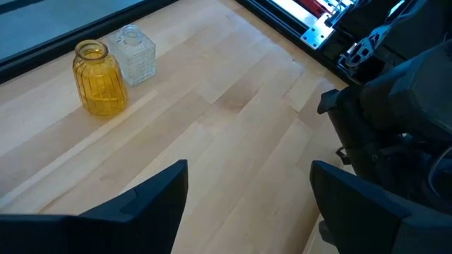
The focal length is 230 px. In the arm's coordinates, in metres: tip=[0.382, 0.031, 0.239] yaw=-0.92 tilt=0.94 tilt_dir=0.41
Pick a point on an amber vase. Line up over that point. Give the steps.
Amber vase: at (102, 92)
Spot straight below the gripper: (179, 233)
Offset right in the picture ≈ -0.133 m
Offset up in the picture ≈ 0.169 m
Picture right, in the arm's axes = (cos(yaw), sin(yaw)) = (cos(-0.92), sin(-0.92)) = (0.606, -0.796)
Picture up, in the arm's axes = (-sin(yaw), cos(yaw)) = (0.796, 0.606)
Move = offset right · picture right + offset up · picture up = -0.133 · (0.606, -0.796) + 0.169 · (0.796, 0.606) = (0.054, 0.208) m
Goal = tip + move = (0.382, 0.031) + (0.054, 0.208) = (0.436, 0.239) m
Length of the move = √(0.054² + 0.208²) = 0.215 m
Lined up before the move (within 0.02 m)? 0.215 ≥ 0.02, so no
